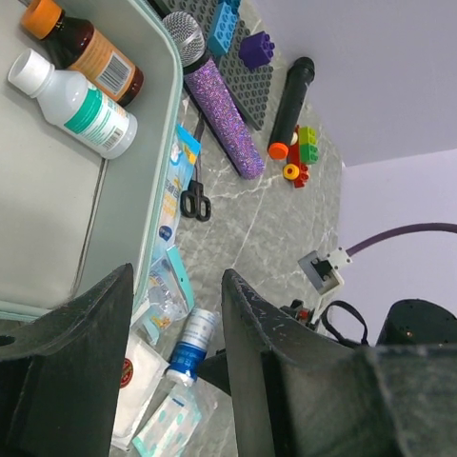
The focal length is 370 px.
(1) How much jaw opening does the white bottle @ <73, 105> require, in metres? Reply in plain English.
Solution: I'd estimate 0.042 m.
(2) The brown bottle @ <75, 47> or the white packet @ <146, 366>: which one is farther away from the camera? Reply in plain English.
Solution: The more distant is the white packet.
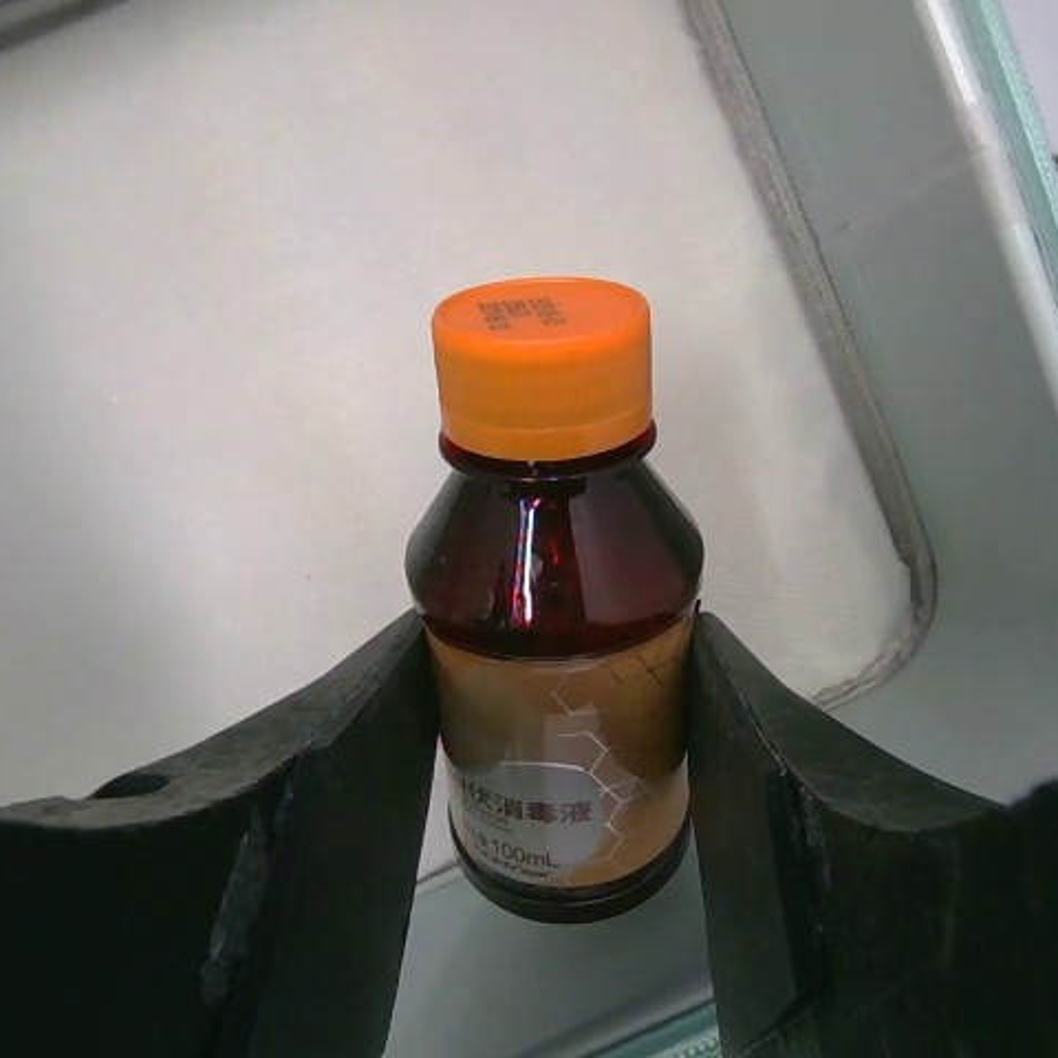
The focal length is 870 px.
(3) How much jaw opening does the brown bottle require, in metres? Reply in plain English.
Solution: I'd estimate 0.039 m.
